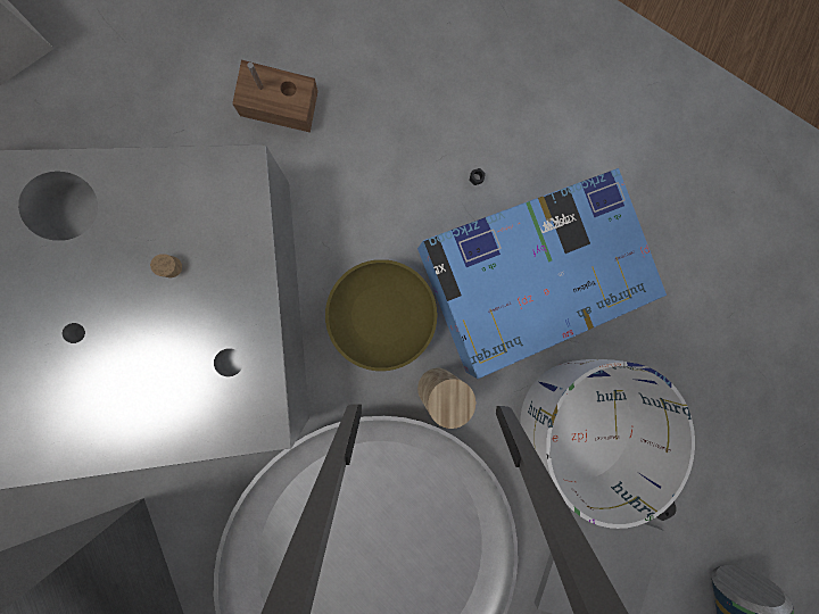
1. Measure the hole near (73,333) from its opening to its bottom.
Approximately 0.9 centimeters
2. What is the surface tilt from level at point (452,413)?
Approximately 0°
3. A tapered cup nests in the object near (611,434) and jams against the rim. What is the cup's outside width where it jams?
Approximately 12.7 centimeters
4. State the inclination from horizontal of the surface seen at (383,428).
Approximately 25°
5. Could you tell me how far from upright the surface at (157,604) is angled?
Approximately 0°
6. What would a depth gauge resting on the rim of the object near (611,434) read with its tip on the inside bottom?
Approximately 5.3 centimeters
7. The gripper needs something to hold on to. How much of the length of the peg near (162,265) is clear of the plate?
Approximately 0.8 centimeters
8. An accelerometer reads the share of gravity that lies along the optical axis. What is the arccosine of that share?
Approximately 7°
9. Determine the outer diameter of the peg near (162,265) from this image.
Approximately 1.5 centimeters
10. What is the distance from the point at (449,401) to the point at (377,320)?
Approximately 9.7 centimeters
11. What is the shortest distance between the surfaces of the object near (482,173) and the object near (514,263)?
Approximately 3.8 centimeters
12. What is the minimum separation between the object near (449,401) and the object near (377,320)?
Approximately 2.0 centimeters
